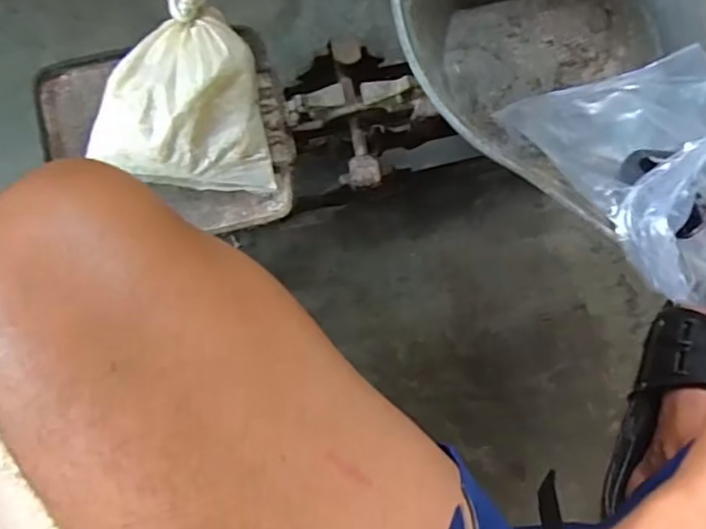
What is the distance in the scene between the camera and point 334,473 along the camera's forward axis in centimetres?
27.8

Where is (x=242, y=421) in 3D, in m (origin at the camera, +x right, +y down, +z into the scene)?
(-0.045, 0.064, 0.249)

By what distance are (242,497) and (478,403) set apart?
1.305 feet

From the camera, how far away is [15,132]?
0.633m

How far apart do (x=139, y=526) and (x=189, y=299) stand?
91mm

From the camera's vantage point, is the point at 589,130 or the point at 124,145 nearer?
the point at 589,130

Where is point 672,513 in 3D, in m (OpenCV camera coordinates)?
(0.141, 0.110, 0.265)

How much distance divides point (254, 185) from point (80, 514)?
25.7 centimetres

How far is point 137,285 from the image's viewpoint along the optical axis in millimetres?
234

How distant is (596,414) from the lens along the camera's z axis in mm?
603

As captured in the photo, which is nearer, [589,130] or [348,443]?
[348,443]

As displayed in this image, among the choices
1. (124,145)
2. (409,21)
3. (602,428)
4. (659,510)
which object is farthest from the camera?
(602,428)

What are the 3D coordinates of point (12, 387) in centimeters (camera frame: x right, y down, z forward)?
(-12.7, 4.6, 22.9)

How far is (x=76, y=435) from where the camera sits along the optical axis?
234 millimetres

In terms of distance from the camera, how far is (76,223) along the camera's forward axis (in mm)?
234

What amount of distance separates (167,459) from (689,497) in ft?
0.731

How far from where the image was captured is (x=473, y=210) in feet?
1.984

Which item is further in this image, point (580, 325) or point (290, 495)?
point (580, 325)

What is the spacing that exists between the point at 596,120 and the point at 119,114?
0.328m

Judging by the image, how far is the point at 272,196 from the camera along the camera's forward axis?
0.458m

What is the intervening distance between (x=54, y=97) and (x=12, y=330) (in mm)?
304

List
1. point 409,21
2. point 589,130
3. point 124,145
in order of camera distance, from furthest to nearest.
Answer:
1. point 124,145
2. point 589,130
3. point 409,21

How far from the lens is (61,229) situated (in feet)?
0.757
